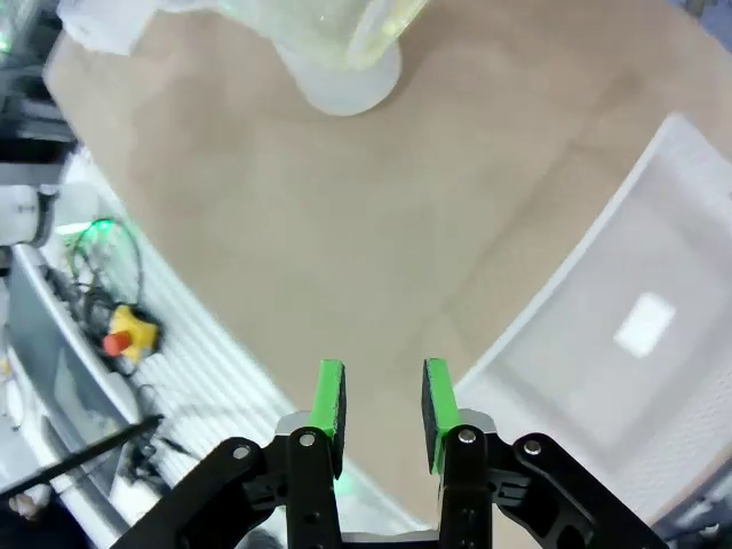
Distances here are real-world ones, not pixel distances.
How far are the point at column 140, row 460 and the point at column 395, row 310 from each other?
70.2 cm
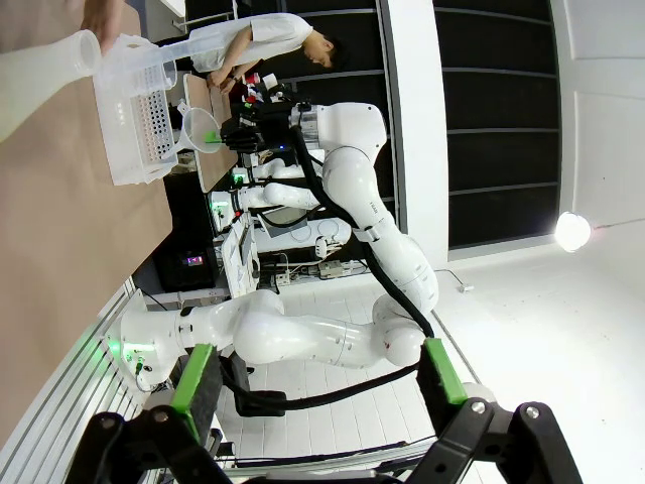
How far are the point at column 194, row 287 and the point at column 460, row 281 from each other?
351.5 cm
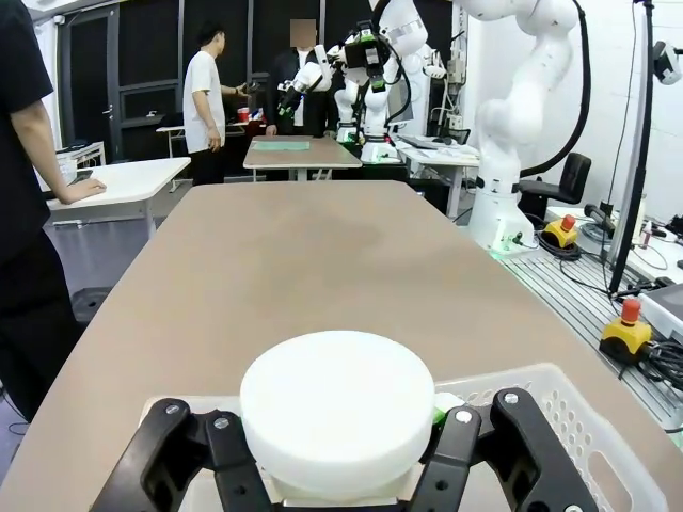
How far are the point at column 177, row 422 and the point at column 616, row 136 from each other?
330.0 cm
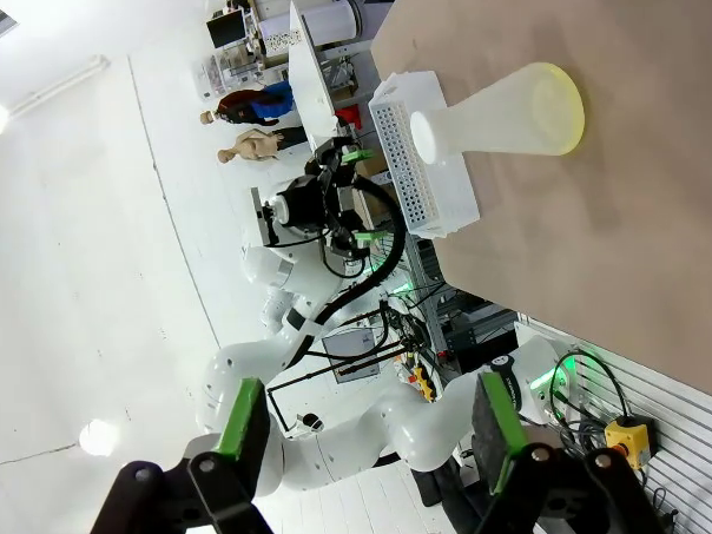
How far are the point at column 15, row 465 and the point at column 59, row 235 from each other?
292.3 cm
